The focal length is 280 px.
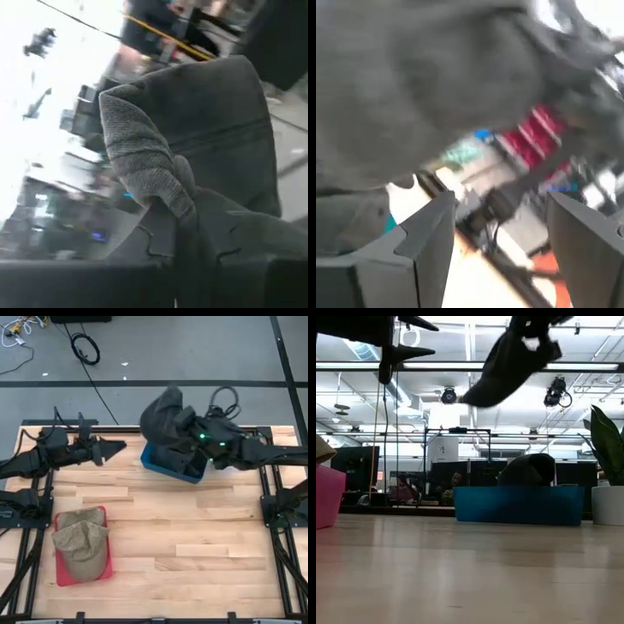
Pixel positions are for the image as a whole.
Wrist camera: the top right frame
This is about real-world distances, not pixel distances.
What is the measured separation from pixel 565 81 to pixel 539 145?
4187 millimetres

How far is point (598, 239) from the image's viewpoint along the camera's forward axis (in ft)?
0.221

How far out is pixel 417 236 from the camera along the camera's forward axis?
0.225 ft

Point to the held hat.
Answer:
[414,85]

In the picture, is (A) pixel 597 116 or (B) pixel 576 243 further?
(A) pixel 597 116

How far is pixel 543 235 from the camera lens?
3.688m

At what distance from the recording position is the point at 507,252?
0.749 m

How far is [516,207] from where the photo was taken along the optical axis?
0.636m

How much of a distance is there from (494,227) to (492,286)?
144 millimetres

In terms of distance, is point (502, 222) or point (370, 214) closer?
point (370, 214)

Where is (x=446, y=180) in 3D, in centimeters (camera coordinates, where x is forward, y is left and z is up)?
(79.2, 6.7, -7.5)

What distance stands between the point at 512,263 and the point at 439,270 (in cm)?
69.4

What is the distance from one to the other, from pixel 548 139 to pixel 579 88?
4.169m

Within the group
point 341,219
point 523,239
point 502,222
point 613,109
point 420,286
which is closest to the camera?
point 420,286

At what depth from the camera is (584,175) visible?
405.9cm

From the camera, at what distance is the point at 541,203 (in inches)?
164.68

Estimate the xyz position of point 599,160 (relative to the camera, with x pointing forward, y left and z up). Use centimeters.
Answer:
(32.6, -15.5, -0.8)

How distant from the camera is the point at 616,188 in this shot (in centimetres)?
393.0
